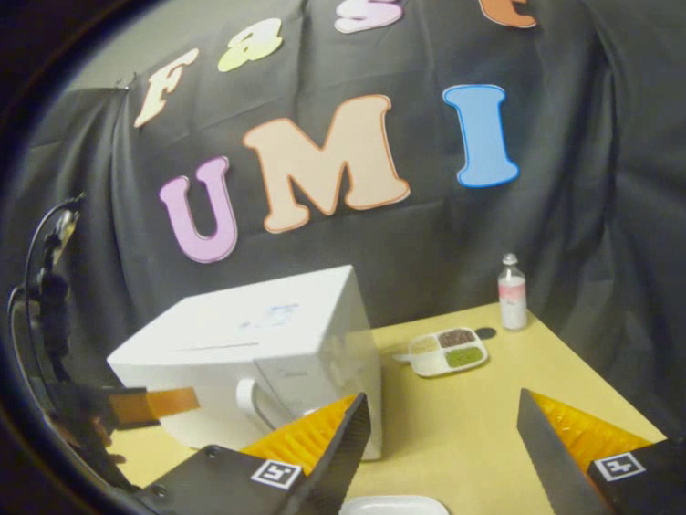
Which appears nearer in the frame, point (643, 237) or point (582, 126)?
point (643, 237)

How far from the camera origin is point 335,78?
0.600 m

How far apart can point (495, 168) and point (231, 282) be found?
75.0cm

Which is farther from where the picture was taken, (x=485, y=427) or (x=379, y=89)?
(x=379, y=89)

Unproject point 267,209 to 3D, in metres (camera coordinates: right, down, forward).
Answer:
(-0.191, -0.132, 0.697)

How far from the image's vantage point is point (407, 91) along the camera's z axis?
1.889 ft

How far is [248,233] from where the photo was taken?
2.366 ft

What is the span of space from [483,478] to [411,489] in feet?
0.315

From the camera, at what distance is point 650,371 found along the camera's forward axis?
396 mm

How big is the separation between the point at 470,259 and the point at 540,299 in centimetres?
24.9

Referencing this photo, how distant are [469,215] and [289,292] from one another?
44.8cm

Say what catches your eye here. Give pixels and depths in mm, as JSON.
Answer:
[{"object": "small bottle", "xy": [512, 292], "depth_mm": 496}, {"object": "food tray", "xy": [447, 352], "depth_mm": 521}]

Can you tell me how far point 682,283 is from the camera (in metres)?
0.305

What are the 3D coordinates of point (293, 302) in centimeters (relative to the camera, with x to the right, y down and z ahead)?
(-7.2, 6.9, 40.0)

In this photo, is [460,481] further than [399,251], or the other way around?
[399,251]

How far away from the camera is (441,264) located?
0.663 meters

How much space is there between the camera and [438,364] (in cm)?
49.4

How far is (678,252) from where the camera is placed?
0.318m
